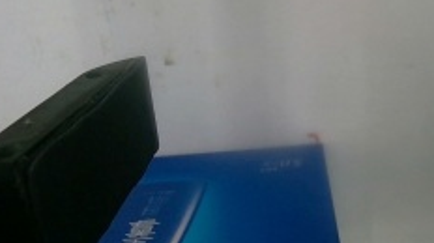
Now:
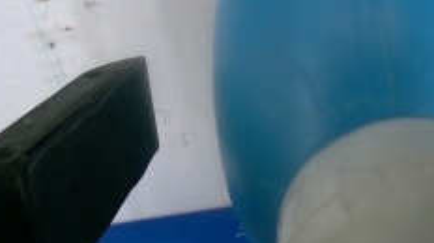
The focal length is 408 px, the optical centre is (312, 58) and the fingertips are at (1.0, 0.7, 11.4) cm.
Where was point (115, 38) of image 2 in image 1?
out of view
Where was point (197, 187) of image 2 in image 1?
[225, 128]
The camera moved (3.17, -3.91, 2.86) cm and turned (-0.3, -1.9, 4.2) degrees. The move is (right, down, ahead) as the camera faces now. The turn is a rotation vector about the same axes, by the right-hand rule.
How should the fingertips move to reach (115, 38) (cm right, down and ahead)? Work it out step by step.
In image 1: out of view, so can't triangulate
Estimated depth: about 28.1 cm
Right of the camera = (x - centre x) * depth / focal length = (115 - 312) * 28.1 / 408 = -13.6 cm
Down from the camera = (y - centre y) * depth / focal length = (38 - 58) * 28.1 / 408 = -1.4 cm
Offset = (right, down, depth) - fingertips = (-13.6, -1.4, 28.1) - (1.0, 0.7, 11.4) = (-14.6, -2.1, 16.7) cm
Between the fingers? no
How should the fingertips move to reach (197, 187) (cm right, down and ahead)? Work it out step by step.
In image 1: (225, 128)
Lens distortion: small
Corrected for the turn = (225, 128) rotated by (0.3, 1.9, -4.2) degrees = (244, 131)
Disparity in y = 131 - 187 = -56 px
Pixels from centre = 131 - 58 = 73 px
Depth = (focal length * move down - pixels from centre * move ahead) / disparity = (408 * (-3.91) - 73 * 2.86) / (-56) = (-1595.28 - 208.78) / (-56) = -1804.06 / (-56) = 32.2 cm
Right of the camera = (x - centre x) * depth / focal length = (197 - 312) * 32.2 / 408 = -9.1 cm
Down from the camera = (y - centre y) * depth / focal length = (187 - 58) * 32.2 / 408 = 10.2 cm
Offset = (right, down, depth) - fingertips = (-9.1, 10.2, 32.2) - (1.0, 0.7, 11.4) = (-10.1, 9.5, 20.8) cm
Between the fingers? no
